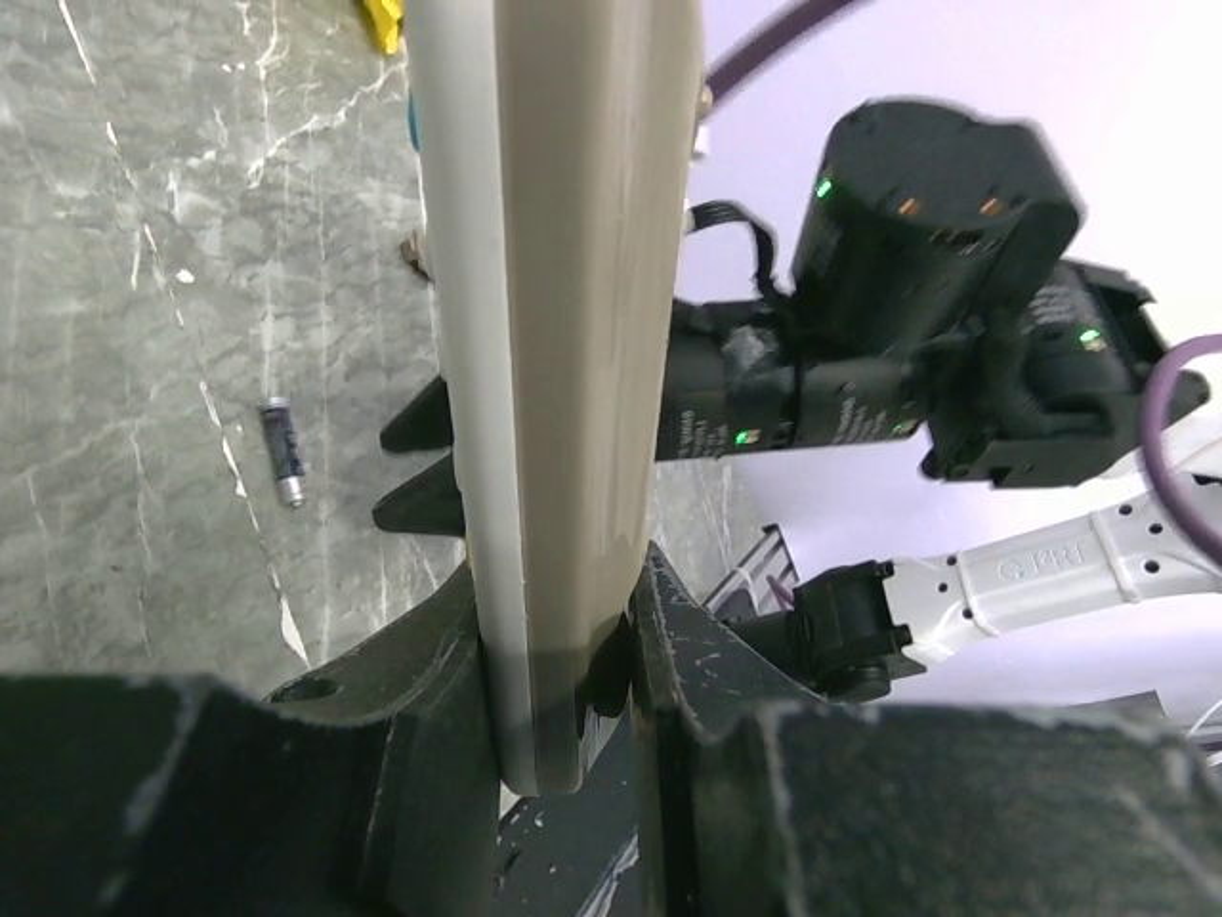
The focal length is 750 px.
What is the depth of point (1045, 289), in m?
0.268
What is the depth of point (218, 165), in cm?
31.3
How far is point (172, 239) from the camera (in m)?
0.282
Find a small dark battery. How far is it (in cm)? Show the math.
Pixel: (277, 421)
Opposite edges: (271, 398), (298, 507)
Span in the image = sqrt((298 - 271)^2 + (507 - 398)^2) = 112 px
Real span ≈ 4.5 cm
Distance = focal length * real span / span in the image = 750 * 4.5 / 112 = 30.1 cm
